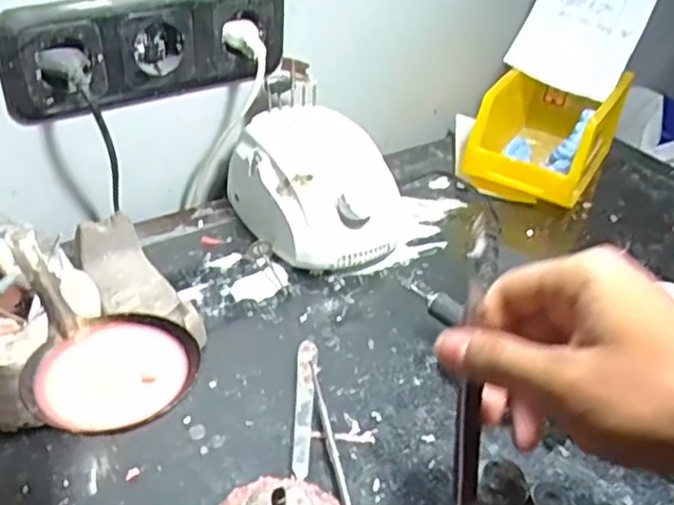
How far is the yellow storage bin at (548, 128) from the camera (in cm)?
67.2
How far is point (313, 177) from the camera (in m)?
0.522
